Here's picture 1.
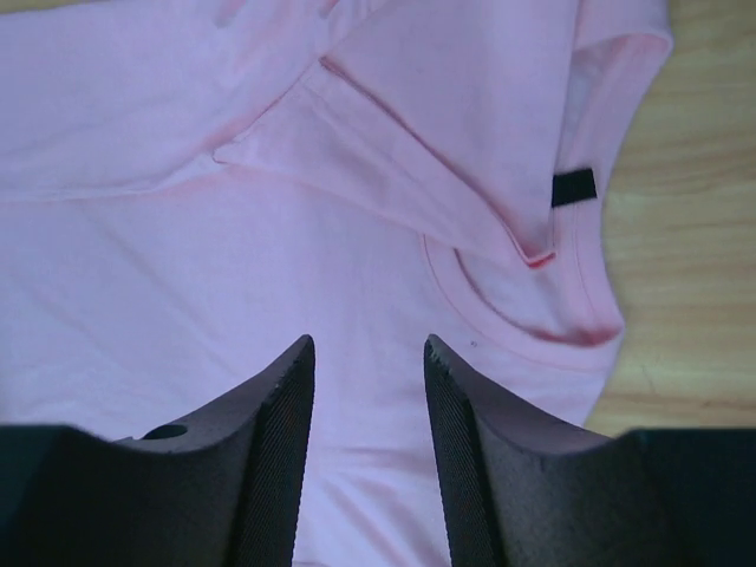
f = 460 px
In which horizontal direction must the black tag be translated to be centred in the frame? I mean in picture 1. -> left
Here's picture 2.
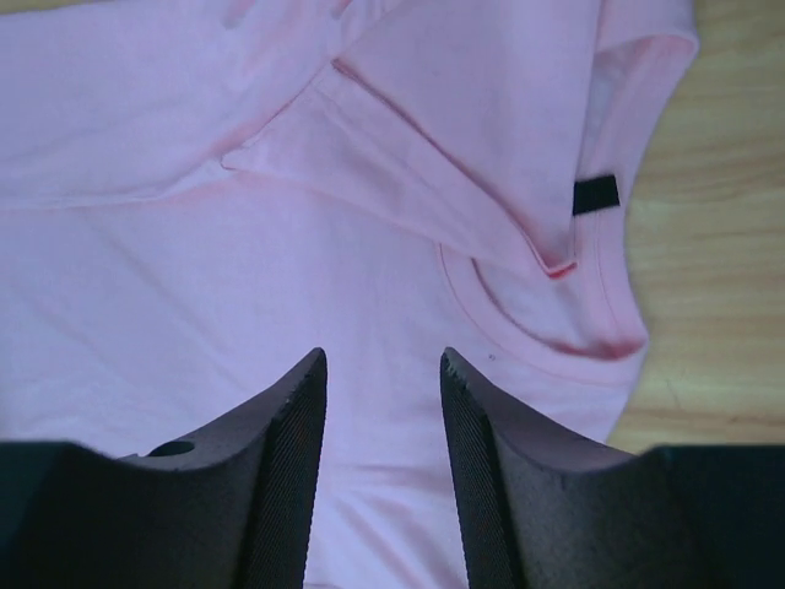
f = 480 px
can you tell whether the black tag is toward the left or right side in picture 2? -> right
